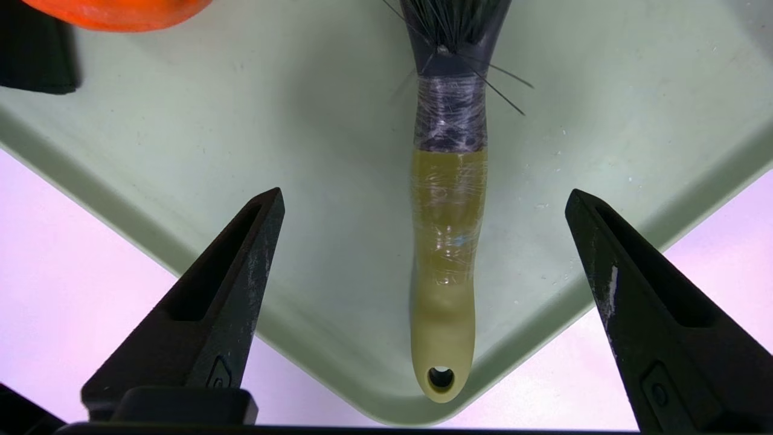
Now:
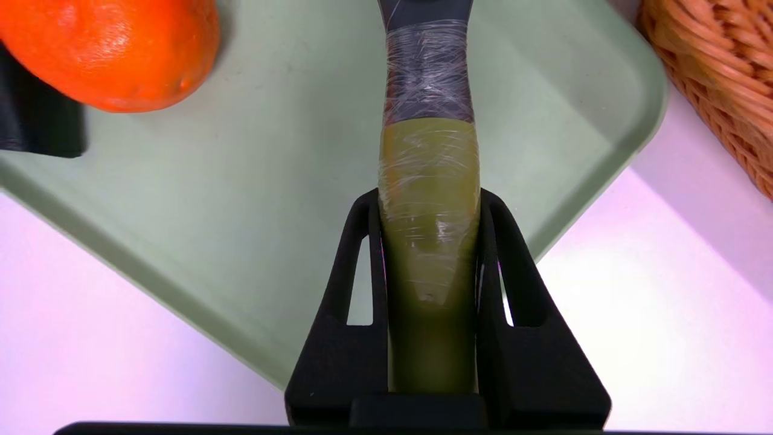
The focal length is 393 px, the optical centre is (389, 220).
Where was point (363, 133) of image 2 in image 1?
hidden
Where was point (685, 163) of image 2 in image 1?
out of view
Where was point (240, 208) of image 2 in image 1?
[271, 164]
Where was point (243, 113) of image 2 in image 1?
[275, 39]
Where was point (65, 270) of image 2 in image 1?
[71, 230]
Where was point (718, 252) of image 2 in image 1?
out of view
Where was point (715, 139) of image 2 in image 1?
out of view
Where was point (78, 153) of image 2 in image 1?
[72, 88]
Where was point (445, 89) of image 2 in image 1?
moved
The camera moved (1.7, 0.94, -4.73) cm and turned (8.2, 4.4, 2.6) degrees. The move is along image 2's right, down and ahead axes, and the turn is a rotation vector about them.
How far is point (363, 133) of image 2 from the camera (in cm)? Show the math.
Same point in image 1: hidden, so can't triangulate
Depth ≈ 20.9 cm
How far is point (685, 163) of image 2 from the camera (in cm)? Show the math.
Same point in image 1: out of view, so can't triangulate
Depth ≈ 22.2 cm
